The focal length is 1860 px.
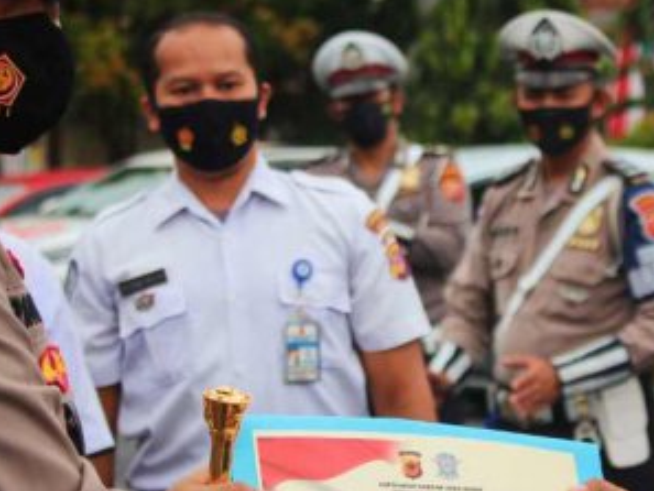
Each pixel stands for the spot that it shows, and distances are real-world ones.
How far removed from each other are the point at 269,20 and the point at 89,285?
2485 centimetres

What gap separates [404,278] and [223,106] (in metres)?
0.67

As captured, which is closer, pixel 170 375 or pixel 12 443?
pixel 12 443

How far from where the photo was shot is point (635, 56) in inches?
1136

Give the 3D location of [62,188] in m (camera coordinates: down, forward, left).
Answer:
(-0.50, 16.46, 2.31)

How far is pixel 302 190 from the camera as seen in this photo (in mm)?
4870

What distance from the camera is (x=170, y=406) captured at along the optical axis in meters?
4.66

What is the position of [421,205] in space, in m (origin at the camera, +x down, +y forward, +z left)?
(-0.19, 8.70, -0.44)

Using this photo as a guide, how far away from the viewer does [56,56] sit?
2.79 m

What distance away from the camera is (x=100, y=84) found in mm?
27759

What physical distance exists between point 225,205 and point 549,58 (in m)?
1.97

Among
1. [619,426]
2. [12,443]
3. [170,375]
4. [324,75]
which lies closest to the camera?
[12,443]

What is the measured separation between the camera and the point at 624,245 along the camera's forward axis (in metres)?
5.99

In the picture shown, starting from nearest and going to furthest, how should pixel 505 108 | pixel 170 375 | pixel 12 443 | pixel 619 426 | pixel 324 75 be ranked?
pixel 12 443, pixel 170 375, pixel 619 426, pixel 324 75, pixel 505 108

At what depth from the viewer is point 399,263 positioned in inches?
196

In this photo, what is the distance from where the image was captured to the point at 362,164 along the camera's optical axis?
901 centimetres

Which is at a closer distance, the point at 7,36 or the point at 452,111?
the point at 7,36

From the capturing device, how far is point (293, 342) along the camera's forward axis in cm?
466

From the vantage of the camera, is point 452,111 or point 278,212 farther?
point 452,111

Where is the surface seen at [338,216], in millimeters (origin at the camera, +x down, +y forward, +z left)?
(-74, 4822, -29)

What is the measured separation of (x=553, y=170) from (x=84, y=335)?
2179 millimetres

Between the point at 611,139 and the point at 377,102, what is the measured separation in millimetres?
19024

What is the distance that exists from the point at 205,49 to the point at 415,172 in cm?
417
